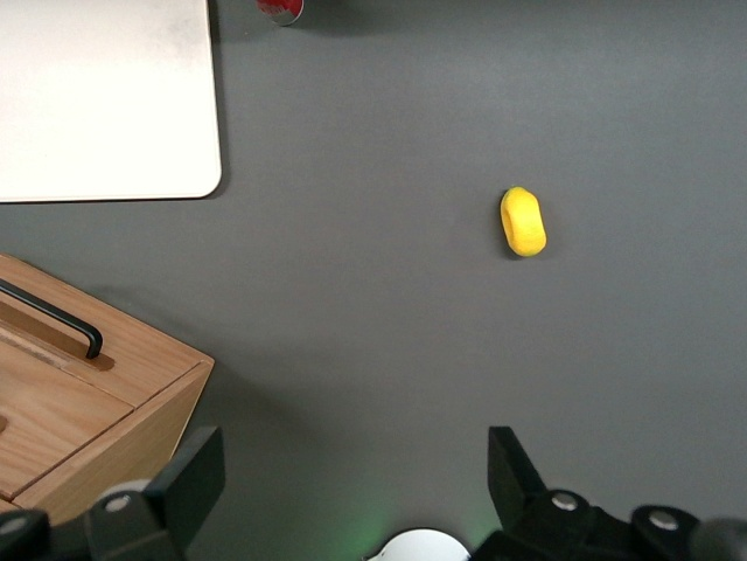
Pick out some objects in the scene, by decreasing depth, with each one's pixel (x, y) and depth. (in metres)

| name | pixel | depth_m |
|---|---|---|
| white board | [99, 98] | 0.572 |
| yellow toy | [521, 216] | 0.523 |
| wooden box | [74, 427] | 0.406 |

